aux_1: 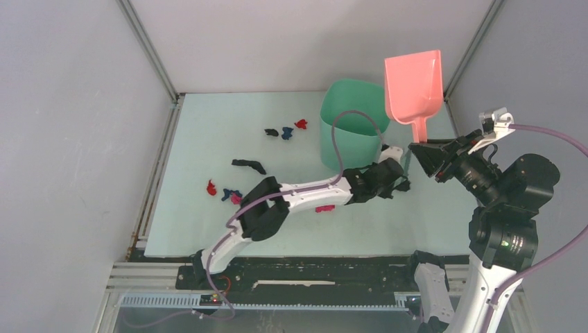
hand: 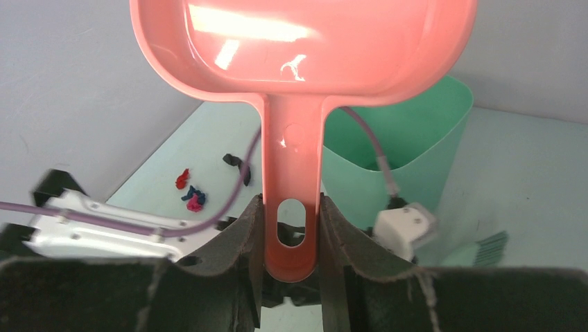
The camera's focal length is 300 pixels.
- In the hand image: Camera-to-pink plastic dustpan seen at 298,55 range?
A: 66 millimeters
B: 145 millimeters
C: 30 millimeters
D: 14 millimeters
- B: 145 millimeters
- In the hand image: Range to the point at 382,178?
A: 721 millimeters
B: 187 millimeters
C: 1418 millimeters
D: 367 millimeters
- D: 367 millimeters
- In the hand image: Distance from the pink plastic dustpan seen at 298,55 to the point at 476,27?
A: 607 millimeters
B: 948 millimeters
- A: 607 millimeters
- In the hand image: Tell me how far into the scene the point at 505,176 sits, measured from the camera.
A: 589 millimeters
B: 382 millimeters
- A: 589 millimeters
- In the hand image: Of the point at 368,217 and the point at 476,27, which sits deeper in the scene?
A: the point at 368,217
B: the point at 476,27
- B: the point at 476,27
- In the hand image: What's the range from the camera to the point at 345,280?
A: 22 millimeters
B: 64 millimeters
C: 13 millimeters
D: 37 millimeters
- B: 64 millimeters
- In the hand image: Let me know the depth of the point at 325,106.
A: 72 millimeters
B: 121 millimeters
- B: 121 millimeters
